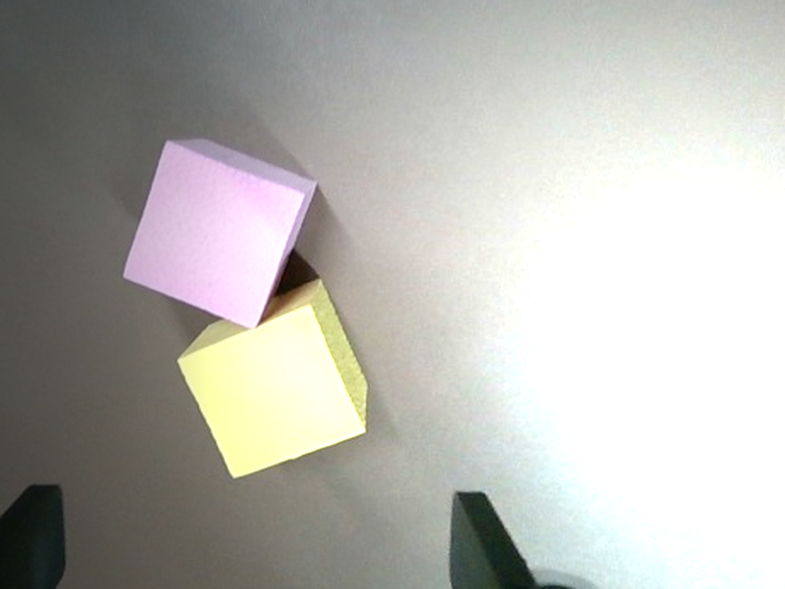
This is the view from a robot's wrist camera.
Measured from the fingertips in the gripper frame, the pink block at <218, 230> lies 22 mm to the left, 71 mm up and 108 mm forward.
